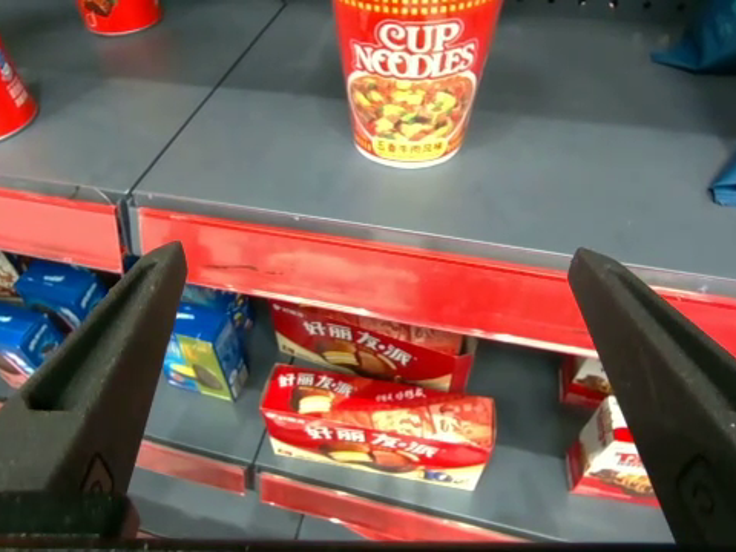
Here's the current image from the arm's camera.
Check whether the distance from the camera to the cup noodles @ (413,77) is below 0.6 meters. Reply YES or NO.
YES
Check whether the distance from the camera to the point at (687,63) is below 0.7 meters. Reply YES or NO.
YES
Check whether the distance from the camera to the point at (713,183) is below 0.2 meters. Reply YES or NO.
NO
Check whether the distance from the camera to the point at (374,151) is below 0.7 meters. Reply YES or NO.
YES
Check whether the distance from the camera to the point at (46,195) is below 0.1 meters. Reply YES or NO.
NO
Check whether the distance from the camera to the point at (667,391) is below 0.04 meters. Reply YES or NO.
NO
